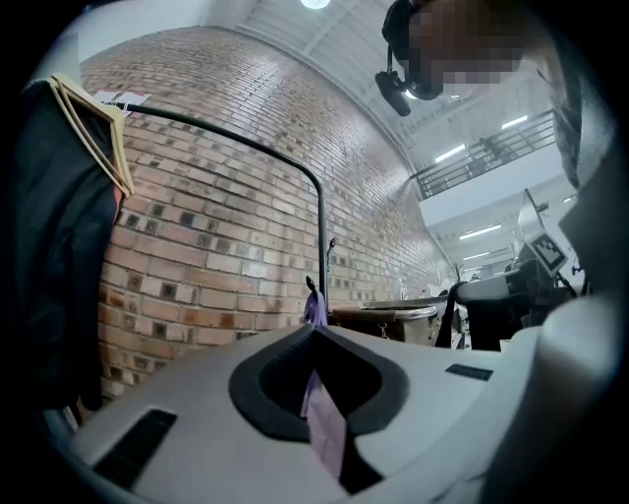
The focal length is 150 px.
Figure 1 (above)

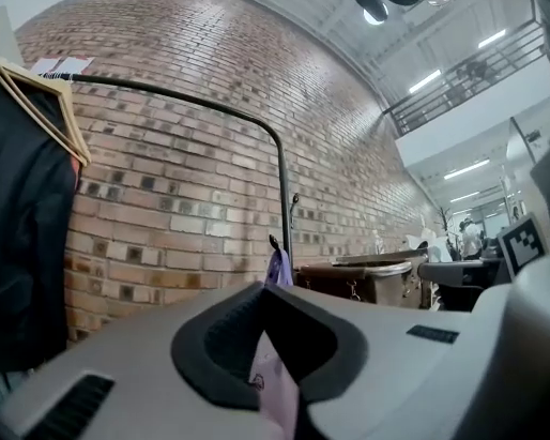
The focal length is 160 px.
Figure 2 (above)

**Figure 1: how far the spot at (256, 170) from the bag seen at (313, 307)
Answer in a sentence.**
The direct distance between the spot at (256, 170) and the bag seen at (313, 307) works out to 63.5 cm.

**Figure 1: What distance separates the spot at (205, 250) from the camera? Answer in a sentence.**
The spot at (205, 250) lies at roughly 42.7 cm from the camera.

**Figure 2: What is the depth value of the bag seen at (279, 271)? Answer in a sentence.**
The camera sees the bag seen at (279, 271) at a depth of 40.2 cm.

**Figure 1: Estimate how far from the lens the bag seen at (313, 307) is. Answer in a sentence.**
The z-distance from the camera to the bag seen at (313, 307) is 36.9 cm.

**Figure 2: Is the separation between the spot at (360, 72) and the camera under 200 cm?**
no

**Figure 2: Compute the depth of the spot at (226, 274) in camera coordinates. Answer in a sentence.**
From the lens, the spot at (226, 274) is about 55.2 cm away.

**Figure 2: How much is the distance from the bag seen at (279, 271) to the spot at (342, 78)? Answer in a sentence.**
Between the bag seen at (279, 271) and the spot at (342, 78), the distance is 315.7 cm.

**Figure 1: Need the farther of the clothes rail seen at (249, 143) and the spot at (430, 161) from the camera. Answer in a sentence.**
In terms of distance to the camera, between the clothes rail seen at (249, 143) and the spot at (430, 161) the larger belongs to the spot at (430, 161).

